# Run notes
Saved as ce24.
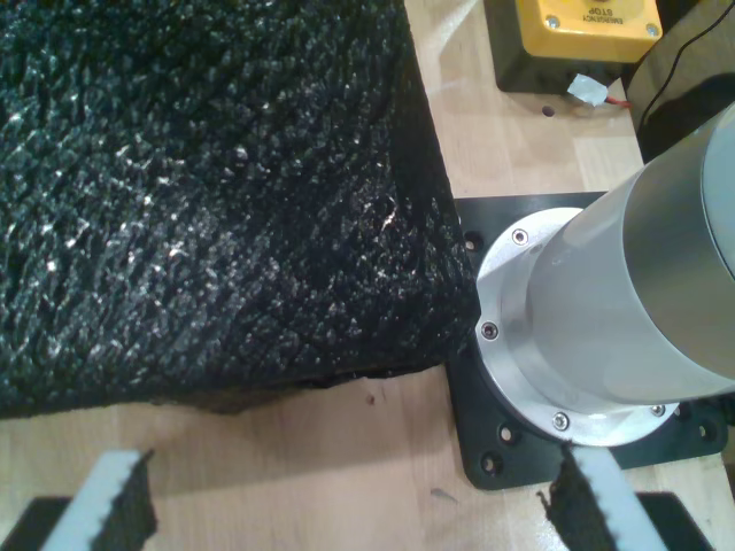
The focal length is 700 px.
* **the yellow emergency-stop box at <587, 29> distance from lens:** 35.3cm
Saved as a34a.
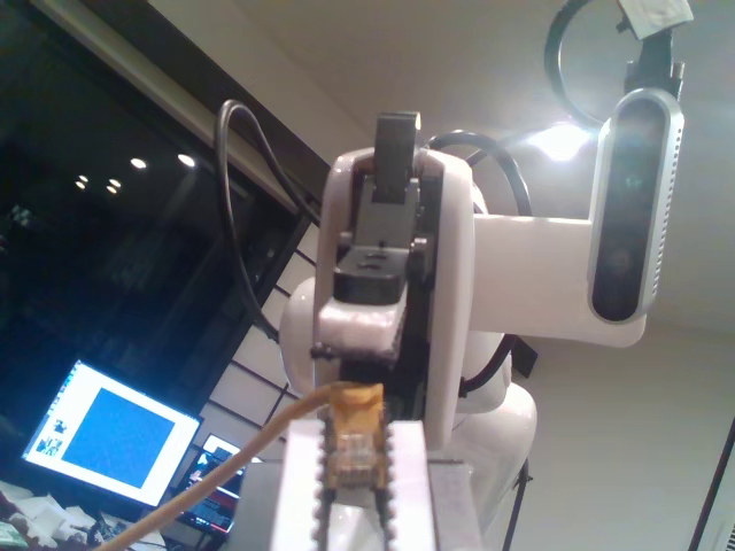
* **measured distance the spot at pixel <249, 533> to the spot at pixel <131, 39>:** 293.9cm
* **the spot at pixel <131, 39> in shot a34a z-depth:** 273.4cm
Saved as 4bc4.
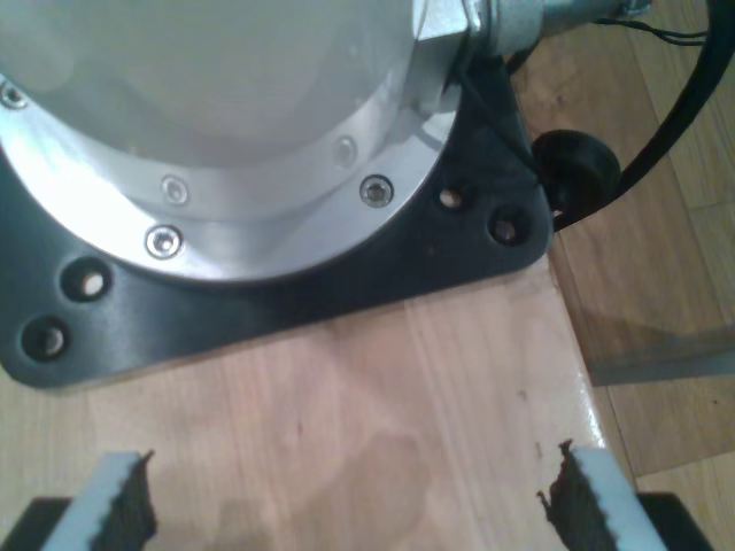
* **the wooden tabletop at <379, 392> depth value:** 18.4cm
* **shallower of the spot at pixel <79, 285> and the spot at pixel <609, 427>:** The spot at pixel <79, 285>
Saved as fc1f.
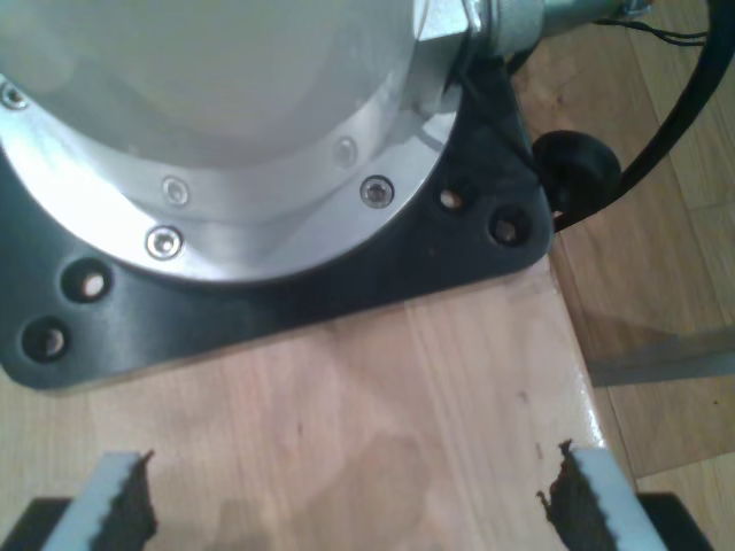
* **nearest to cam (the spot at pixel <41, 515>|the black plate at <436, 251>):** The spot at pixel <41, 515>
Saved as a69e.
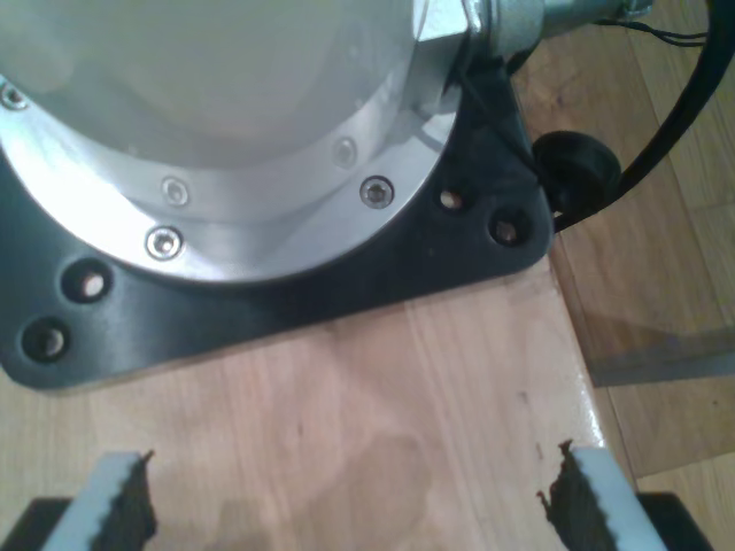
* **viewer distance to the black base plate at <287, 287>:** 16.9cm
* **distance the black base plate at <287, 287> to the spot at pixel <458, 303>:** 4.8cm
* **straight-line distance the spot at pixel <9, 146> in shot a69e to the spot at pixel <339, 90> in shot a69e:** 11.3cm
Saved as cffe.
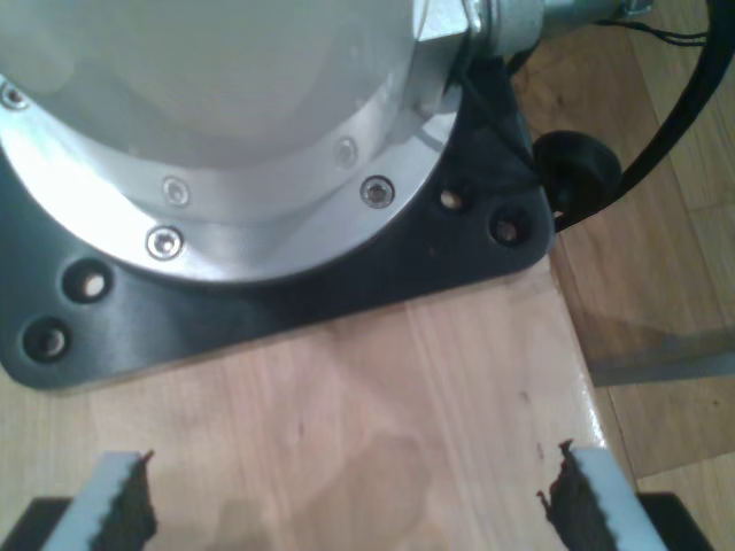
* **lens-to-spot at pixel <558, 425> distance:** 18.5cm
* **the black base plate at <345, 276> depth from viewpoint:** 16.9cm
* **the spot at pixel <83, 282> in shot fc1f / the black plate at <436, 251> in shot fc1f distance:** 9.2cm
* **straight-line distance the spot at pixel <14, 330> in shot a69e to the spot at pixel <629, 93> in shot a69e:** 103.3cm
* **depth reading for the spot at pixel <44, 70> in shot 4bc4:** 8.2cm
